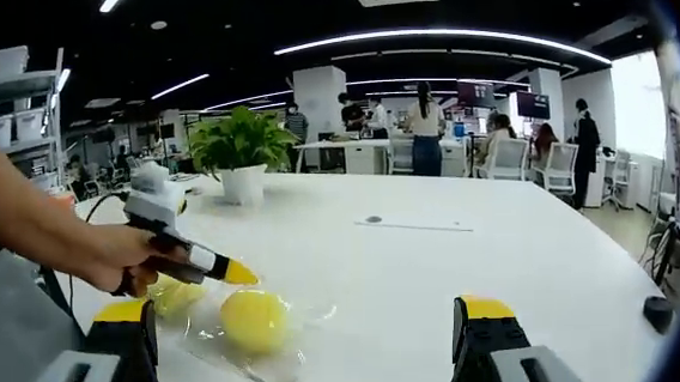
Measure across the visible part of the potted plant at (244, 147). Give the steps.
True span ≈ 25.7 cm
Edges: (220, 174), (274, 117)
Span in the image = √((274 - 220)² + (174 - 117)²) = 79 px
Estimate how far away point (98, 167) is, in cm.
452.5
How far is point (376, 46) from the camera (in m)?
4.380
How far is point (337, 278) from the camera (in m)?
0.384
